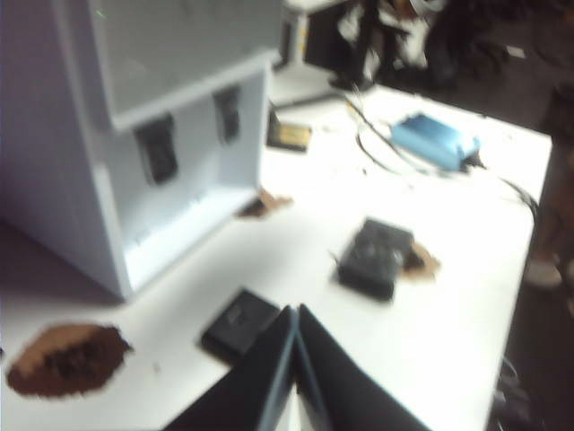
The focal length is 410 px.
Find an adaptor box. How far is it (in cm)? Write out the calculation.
Location: (239, 326)
Endpoints: (214, 355), (261, 298)
Span in the image = √((261 - 214)² + (355 - 298)²) = 74 px
True span ≈ 7.1 cm
Distance = focal length · true span / span in the image = 410 · 7.1 / 74 = 39.3 cm
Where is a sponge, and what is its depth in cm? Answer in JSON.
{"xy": [377, 257], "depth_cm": 49.0}
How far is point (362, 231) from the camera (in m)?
0.52
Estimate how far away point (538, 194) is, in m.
0.68
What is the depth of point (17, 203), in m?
0.44
